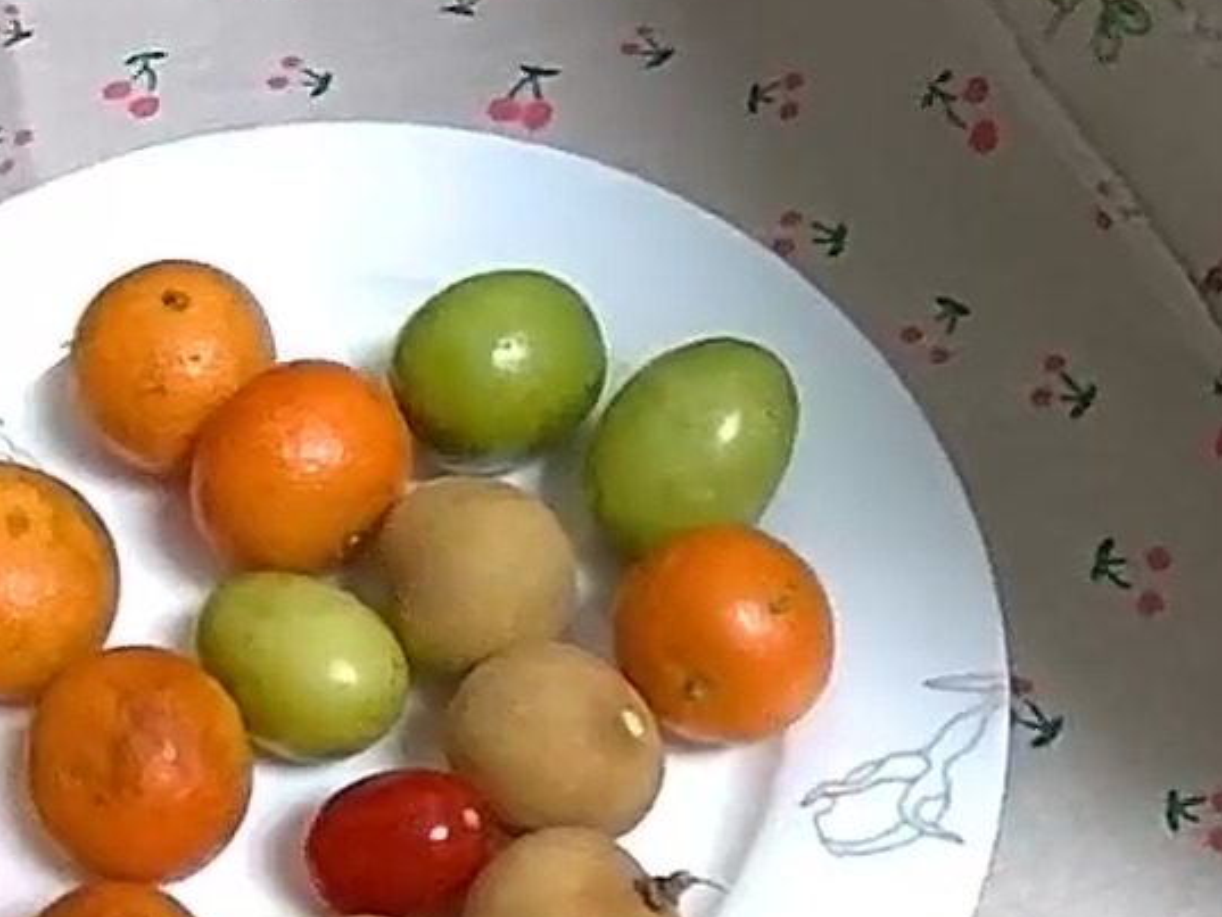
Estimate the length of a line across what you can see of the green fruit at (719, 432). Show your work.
Real size ≈ 3.1 cm
Opposite edges: (584, 472), (796, 410)
Size in pixels = √((796 - 584)² + (472 - 410)²) = 221 px
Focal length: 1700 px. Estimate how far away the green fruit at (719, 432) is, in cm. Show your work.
Distance = focal length × real size / size in pixels = 1700 × 3.1 / 221 = 23.8 cm
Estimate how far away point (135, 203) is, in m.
0.278
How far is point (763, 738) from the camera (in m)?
0.238
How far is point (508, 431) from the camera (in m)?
0.247
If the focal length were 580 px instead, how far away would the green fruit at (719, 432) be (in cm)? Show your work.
Distance = focal length × real size / size in pixels = 580 × 3.1 / 221 = 8.1 cm
